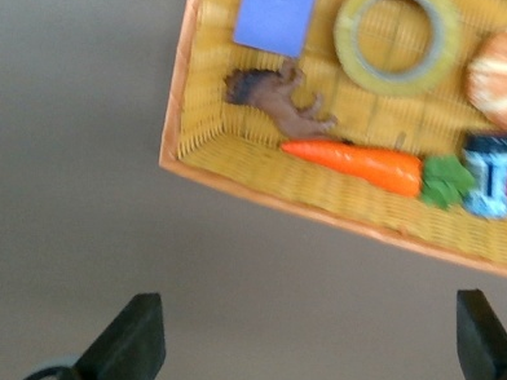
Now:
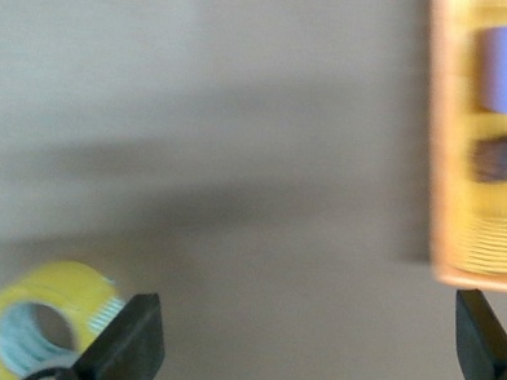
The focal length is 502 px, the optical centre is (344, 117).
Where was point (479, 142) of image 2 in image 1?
[233, 69]
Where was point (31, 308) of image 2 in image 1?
out of view
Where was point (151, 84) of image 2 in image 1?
out of view
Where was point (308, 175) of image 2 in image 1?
[95, 61]
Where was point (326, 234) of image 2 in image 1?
[100, 114]
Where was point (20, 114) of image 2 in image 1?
out of view
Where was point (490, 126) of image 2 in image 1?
[247, 58]
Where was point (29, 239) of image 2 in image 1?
out of view
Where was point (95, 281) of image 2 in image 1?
out of view
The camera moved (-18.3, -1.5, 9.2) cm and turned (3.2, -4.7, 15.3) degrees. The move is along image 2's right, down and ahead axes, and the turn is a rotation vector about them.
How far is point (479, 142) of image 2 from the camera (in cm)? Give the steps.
Match in image 1: (233, 69)
Lens distortion: small
With the camera's turn undone = (233, 69) rotated by (-3.2, 4.7, -15.3) degrees = (270, 122)
Shift in x = 270 - 479 = -209 px
Pixels from centre = 270 - 344 = -74 px
Depth = (focal length · move right - pixels from centre · move ahead) / shift = (502 · (-18.3) - (-74) · 9.2) / (-209) = (-9186.6 - (-680.8)) / (-209) = -8505.8 / (-209) = 40.7 cm
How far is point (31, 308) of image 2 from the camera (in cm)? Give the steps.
Match in image 1: out of view, so can't triangulate
Estimated depth ≈ 45.5 cm
